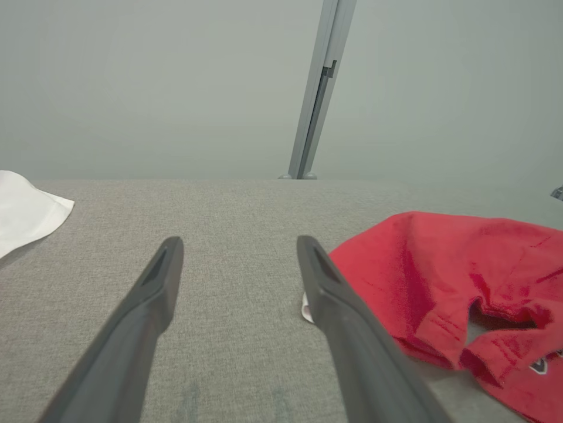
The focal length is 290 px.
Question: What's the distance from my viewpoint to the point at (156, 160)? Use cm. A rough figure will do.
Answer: 63 centimeters

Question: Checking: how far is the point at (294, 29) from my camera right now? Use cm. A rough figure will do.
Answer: 58 centimeters

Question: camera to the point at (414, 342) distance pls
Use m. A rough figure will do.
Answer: 0.19 meters

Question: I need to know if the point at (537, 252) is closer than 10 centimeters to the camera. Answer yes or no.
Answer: no

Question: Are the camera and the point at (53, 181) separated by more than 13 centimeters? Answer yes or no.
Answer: yes

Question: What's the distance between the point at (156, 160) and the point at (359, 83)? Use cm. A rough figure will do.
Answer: 49 centimeters

